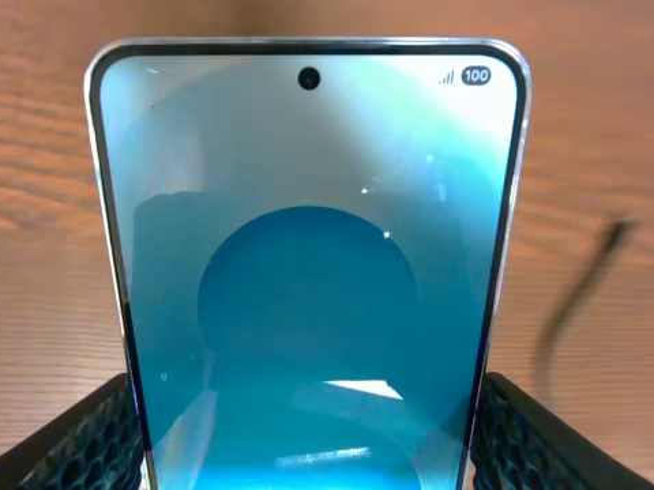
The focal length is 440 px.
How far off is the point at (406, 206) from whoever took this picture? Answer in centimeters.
~8 cm
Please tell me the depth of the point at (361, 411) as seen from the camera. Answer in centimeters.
~9 cm
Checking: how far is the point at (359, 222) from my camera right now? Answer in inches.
~3 in
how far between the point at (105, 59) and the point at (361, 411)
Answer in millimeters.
~80 mm
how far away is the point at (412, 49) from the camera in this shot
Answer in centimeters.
~7 cm
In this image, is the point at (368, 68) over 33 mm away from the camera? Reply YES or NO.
YES
